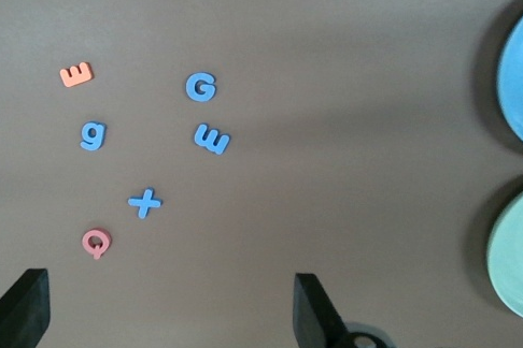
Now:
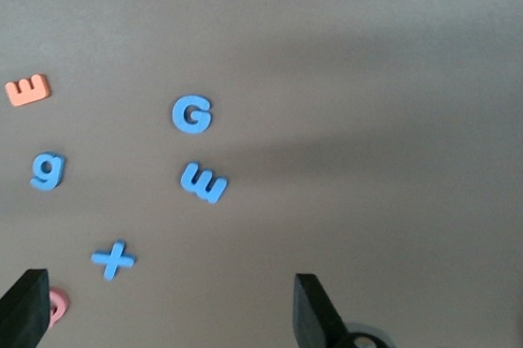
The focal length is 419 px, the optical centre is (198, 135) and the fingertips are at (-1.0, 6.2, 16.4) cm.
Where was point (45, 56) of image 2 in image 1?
[88, 48]
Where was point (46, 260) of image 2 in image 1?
[93, 205]
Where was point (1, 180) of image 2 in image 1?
[57, 145]
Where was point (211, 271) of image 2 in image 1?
[220, 209]
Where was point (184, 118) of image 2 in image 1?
[195, 90]
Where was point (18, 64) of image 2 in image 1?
[68, 55]
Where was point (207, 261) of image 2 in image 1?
[217, 201]
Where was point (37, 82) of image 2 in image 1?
[83, 68]
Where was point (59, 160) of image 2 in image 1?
[101, 127]
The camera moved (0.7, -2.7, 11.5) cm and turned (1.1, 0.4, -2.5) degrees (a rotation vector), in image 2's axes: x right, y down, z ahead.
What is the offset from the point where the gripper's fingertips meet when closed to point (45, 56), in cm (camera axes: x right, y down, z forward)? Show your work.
Same point in image 1: (88, 48)
Lens distortion: small
Without the rotation = (88, 48) rotated by (-1.1, -0.4, 2.5) degrees = (89, 51)
Disparity in x = 89 - 45 = 44 px
Pixels from centre = 89 - 198 = -109 px
Depth = (focal length × move right - pixels from centre × move ahead) / disparity = (419 × 0.7 - (-109) × 11.5) / 44 = (293.3 - (-1253.5)) / 44 = 1546.8 / 44 = 35.2 cm
Right of the camera = (x - centre x) × depth / focal length = (45 - 198) × 35.2 / 419 = -12.9 cm
Down from the camera = (y - centre y) × depth / focal length = (56 - 135) × 35.2 / 419 = -6.6 cm
Offset = (right, down, depth) - fingertips = (-12.9, -6.6, 35.2) - (-1.0, 6.2, 16.4) = (-11.9, -12.8, 18.8) cm
Between the fingers? no
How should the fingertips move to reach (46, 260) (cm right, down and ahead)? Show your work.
Same point in image 1: (93, 205)
Lens distortion: small
Without the rotation = (93, 205) rotated by (-1.1, -0.4, 2.5) degrees = (86, 209)
Disparity in y = 209 - 260 = -51 px
Pixels from centre = 209 - 135 = 74 px
Depth = (focal length × move down - pixels from centre × move ahead) / disparity = (419 × (-2.7) - 74 × 11.5) / (-51) = (-1131.3 - 851) / (-51) = -1982.3 / (-51) = 38.9 cm
Right of the camera = (x - centre x) × depth / focal length = (46 - 198) × 38.9 / 419 = -14.1 cm
Down from the camera = (y - centre y) × depth / focal length = (260 - 135) × 38.9 / 419 = 11.6 cm
Offset = (right, down, depth) - fingertips = (-14.1, 11.6, 38.9) - (-1.0, 6.2, 16.4) = (-13.1, 5.4, 22.5) cm
Between the fingers? no
